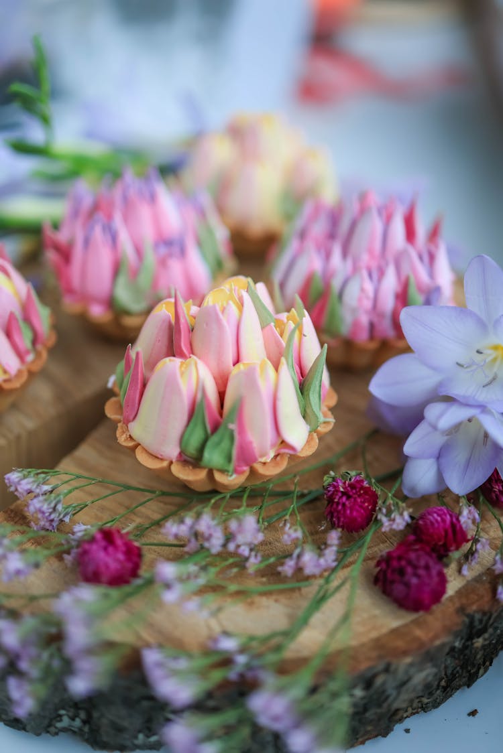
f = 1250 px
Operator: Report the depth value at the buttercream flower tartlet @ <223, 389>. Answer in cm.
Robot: ~40.4cm.
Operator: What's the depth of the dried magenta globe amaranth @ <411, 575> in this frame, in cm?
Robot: ~37.7cm.
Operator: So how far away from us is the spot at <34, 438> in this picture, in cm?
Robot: ~46.8cm.
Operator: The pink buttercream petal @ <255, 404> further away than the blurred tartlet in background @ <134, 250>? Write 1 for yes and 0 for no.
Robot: 0
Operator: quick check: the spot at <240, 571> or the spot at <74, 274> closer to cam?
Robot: The spot at <240, 571>.
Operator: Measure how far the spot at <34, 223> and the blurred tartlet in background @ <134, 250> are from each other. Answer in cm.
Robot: ~10.5cm.
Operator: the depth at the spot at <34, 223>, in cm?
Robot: ~57.3cm.
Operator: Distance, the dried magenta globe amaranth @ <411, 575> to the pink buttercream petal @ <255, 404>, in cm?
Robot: ~7.0cm.
